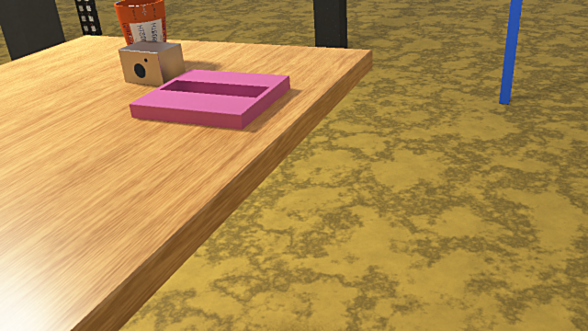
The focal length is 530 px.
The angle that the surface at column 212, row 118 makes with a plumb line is 0 deg.
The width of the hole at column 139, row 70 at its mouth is 2.0 cm.
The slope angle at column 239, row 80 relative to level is 1 deg.
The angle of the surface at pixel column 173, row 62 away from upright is 0 deg.
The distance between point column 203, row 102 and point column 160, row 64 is 13.4 cm.
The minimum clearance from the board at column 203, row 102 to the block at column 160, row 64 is 2.2 cm.
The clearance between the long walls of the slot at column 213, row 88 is 3.6 cm.
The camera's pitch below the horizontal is 27 deg.
